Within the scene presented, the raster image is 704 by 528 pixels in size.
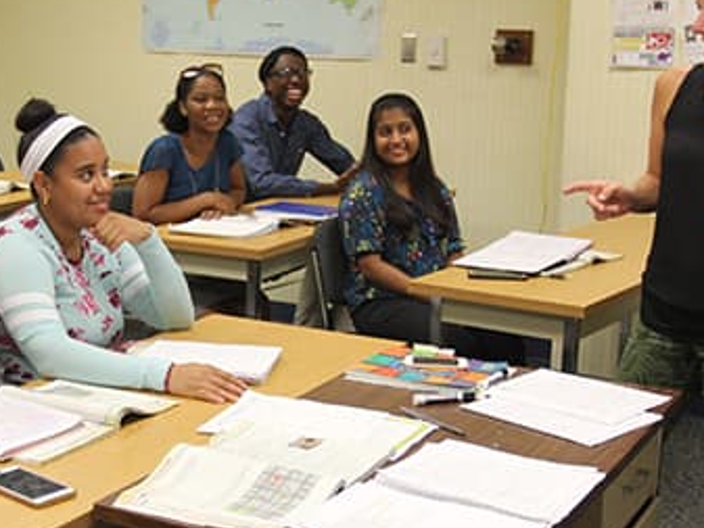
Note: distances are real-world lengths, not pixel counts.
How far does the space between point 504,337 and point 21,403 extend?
201 cm

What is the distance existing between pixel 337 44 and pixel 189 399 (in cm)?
364

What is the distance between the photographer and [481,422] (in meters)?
2.16

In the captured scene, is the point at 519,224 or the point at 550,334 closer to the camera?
the point at 550,334

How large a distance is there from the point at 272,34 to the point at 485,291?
2926 millimetres

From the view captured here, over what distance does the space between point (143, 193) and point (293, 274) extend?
67cm

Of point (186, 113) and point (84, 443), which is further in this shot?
point (186, 113)

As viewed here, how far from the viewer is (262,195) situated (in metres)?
4.84

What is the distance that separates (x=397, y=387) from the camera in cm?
235

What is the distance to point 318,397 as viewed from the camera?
2286 mm

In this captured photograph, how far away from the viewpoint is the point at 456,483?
1835mm

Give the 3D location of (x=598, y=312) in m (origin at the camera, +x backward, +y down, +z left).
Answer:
(-3.19, 0.12, -0.63)

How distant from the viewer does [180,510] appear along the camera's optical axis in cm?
173

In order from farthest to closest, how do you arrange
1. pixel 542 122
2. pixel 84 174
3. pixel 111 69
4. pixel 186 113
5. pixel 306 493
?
pixel 111 69, pixel 542 122, pixel 186 113, pixel 84 174, pixel 306 493

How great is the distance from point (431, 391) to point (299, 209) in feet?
7.44

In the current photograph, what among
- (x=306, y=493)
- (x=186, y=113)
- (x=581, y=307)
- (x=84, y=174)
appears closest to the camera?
(x=306, y=493)

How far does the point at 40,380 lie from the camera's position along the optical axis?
2.37 meters

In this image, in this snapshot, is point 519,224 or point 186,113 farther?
point 519,224

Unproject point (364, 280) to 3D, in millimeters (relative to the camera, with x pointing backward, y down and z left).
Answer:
(-3829, 52, -38)

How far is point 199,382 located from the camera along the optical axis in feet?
7.49

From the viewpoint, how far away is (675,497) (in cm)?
374

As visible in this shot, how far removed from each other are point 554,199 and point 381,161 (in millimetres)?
1613

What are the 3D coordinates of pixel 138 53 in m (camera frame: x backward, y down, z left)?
(-6.21, -1.08, 1.09)
